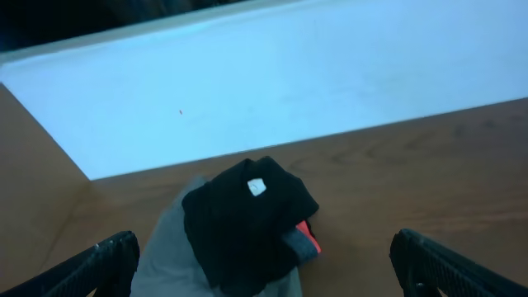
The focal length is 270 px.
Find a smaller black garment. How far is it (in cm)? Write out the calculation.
Position in the image: (237, 222)
Opposite edges: (197, 258), (307, 191)
Span in pixels = sqrt((307 - 197)**2 + (258 - 191)**2) = 129 px
Physical span ~ 22.7 cm
Depth = focal length * physical span / span in pixels = 270 * 22.7 / 129 = 47.5 cm
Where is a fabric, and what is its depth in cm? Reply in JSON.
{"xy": [169, 275], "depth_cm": 45.0}
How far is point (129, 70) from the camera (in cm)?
60.3
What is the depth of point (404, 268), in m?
0.086
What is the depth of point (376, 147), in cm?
70.9
